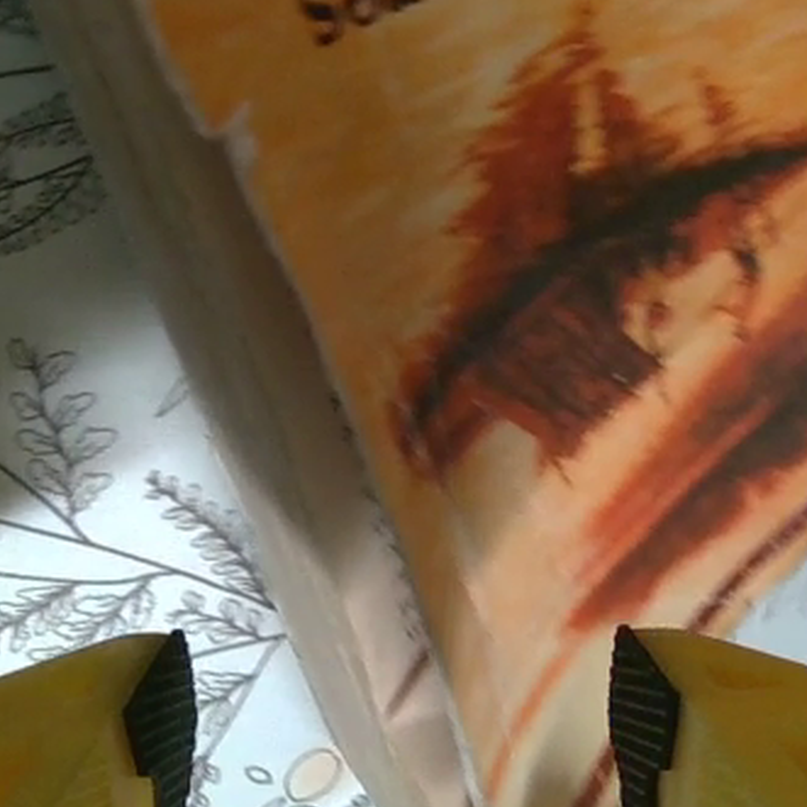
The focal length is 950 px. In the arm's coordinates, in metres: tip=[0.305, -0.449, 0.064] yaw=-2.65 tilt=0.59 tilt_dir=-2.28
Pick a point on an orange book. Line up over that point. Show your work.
Orange book: pixel (498, 10)
Where the gripper would land: (355, 631)
Error right in the image ~ 0.019 m
Error up in the image ~ 0.063 m
Image right, in the arm's axes = (cos(yaw), sin(yaw)) = (cos(-2.65), sin(-2.65)) = (-0.882, -0.472)
Image up, in the arm's axes = (-sin(yaw), cos(yaw)) = (0.472, -0.882)
Move = error right * image right + error up * image up = 0.019 * (-0.882, -0.472) + 0.063 * (0.472, -0.882) = (0.013, -0.065) m
New position = tip + move = (0.305, -0.449) + (0.013, -0.065) = (0.318, -0.514) m
Distance to move = sqrt(0.013**2 + (-0.065)**2) = 0.066 m
Lined up before the move (within 0.02 m)? 0.066 >= 0.02, so no
